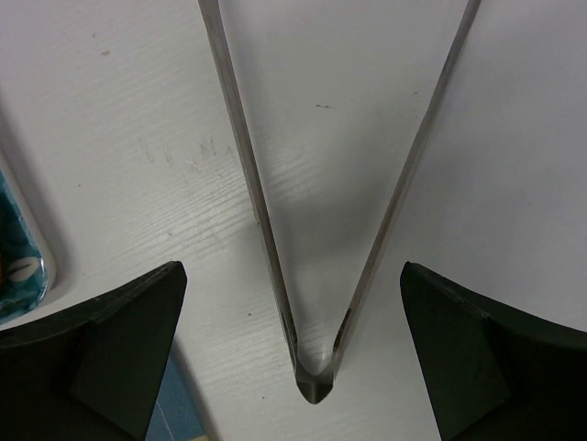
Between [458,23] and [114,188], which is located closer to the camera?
[458,23]

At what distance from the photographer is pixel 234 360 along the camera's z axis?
208 mm

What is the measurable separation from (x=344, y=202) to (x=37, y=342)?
0.490 feet

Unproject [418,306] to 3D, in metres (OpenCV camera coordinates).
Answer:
(0.045, 0.031, 0.127)

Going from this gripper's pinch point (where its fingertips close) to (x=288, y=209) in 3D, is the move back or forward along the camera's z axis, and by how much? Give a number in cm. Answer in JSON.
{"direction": "forward", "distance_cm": 4.6}

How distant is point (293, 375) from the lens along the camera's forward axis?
8.13 inches

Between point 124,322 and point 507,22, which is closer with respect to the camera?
point 124,322

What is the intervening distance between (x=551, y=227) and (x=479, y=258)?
3.9cm

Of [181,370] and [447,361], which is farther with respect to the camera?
[181,370]

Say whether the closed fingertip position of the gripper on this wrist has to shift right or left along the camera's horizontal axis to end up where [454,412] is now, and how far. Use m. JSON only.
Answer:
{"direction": "right", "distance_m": 0.045}

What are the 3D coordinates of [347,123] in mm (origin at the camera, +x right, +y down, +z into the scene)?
(29, -49, 187)

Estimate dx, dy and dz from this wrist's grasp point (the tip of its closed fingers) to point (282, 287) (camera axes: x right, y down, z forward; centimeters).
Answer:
(-0.4, 1.7, 5.2)

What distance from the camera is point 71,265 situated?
0.686ft

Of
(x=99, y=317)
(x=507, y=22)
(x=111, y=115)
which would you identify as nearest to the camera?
(x=99, y=317)

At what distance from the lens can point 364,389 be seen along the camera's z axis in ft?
0.668

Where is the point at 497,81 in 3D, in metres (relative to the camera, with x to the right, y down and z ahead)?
(0.103, -0.068, 0.177)

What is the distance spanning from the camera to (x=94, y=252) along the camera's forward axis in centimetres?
20.8

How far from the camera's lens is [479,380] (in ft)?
0.279

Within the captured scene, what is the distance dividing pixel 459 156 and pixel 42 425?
19.1cm

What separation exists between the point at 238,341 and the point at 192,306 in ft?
0.110

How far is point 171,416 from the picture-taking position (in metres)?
0.212

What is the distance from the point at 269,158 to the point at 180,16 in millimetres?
87

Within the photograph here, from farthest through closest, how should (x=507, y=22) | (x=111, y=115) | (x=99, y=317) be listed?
(x=111, y=115) > (x=507, y=22) > (x=99, y=317)

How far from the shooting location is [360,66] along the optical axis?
0.183 m

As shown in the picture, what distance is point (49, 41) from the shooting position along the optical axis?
0.195 metres

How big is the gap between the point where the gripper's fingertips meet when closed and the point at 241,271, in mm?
60

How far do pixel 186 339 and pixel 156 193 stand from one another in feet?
0.281
